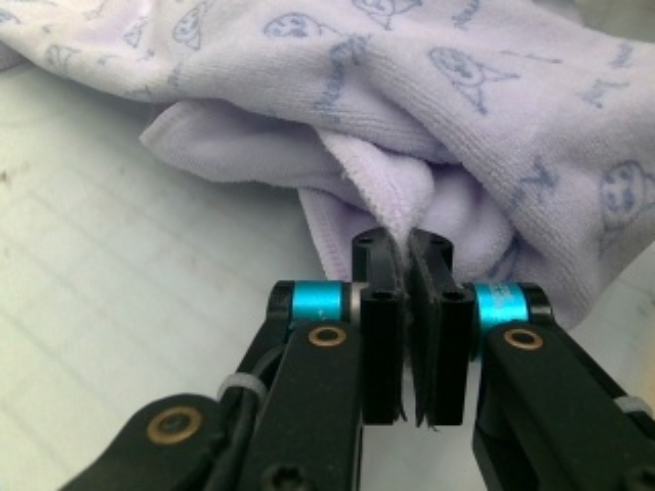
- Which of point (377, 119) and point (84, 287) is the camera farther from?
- Point (84, 287).
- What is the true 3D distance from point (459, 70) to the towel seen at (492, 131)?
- Around 0.9 in.
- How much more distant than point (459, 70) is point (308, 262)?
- Around 2.1 in.
